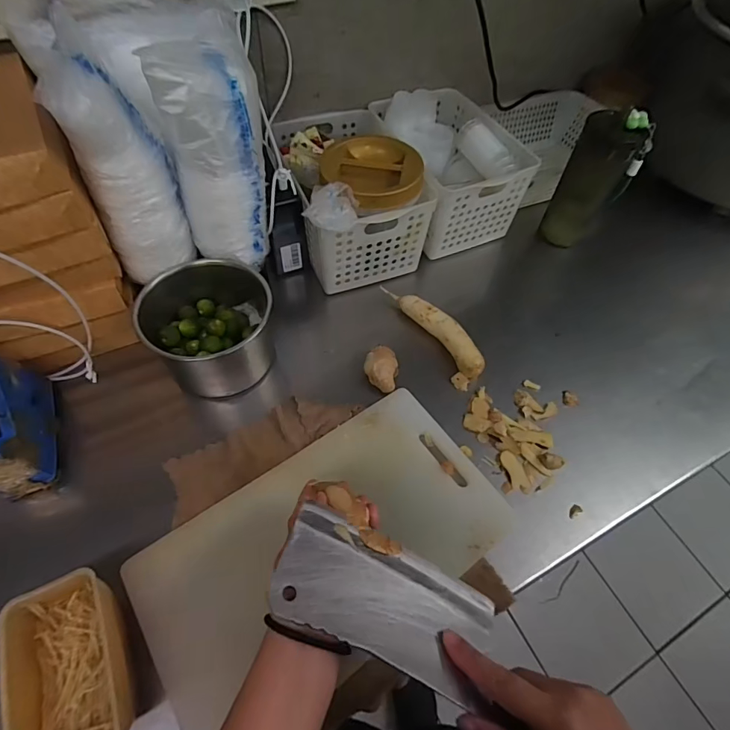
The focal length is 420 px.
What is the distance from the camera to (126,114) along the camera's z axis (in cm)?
41.1

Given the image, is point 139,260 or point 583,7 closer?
point 139,260

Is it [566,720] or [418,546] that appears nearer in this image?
[566,720]

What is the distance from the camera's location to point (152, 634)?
1.298 feet

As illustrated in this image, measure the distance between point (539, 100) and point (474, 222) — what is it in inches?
16.38

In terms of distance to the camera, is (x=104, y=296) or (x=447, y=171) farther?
(x=447, y=171)

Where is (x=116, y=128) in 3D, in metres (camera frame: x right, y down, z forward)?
(-0.232, -0.222, 0.396)

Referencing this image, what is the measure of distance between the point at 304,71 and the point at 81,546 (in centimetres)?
74.4

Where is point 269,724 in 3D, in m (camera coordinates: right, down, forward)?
(-0.059, 0.221, 0.261)

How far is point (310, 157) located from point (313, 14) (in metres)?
0.177

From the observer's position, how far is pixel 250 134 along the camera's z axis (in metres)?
0.465

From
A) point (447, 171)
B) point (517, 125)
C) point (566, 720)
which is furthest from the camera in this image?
point (517, 125)

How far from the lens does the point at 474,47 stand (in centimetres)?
72.0

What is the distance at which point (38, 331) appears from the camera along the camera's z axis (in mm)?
501

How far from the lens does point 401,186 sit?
0.537m

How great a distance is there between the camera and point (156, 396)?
2.245 ft

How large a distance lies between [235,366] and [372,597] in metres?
0.333

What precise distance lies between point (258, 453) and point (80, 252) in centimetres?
29.5

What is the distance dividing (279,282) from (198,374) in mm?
236

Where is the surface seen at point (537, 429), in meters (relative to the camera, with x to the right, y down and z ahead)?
(0.218, 0.081, 0.533)

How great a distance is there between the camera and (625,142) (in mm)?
615

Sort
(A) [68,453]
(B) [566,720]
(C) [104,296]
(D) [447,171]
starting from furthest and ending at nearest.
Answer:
(D) [447,171] → (A) [68,453] → (C) [104,296] → (B) [566,720]

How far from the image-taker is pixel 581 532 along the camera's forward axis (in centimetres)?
47.7
